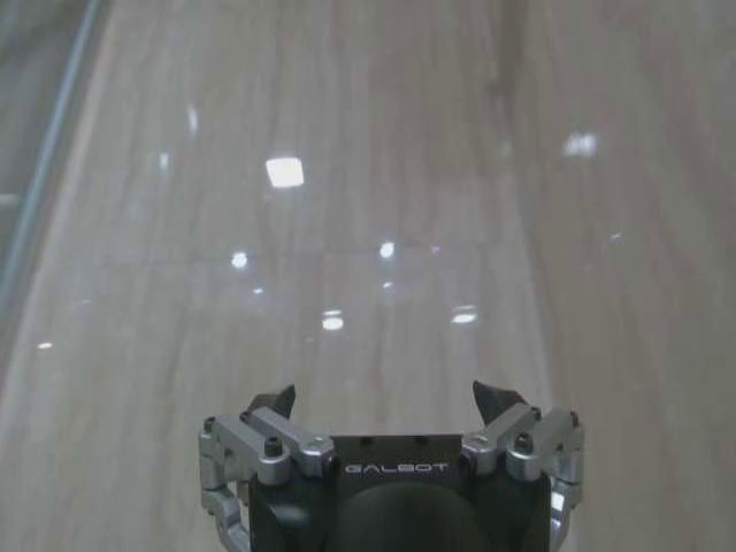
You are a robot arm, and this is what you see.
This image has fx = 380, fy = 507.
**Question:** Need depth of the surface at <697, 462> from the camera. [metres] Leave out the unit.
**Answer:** 0.325

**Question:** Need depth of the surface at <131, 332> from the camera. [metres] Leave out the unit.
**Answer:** 0.757

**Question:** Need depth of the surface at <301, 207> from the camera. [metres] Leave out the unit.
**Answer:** 0.823

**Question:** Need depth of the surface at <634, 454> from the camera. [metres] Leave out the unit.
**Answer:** 0.414

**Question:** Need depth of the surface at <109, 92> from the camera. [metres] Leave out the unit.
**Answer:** 0.973

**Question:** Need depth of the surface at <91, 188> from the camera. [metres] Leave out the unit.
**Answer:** 0.878

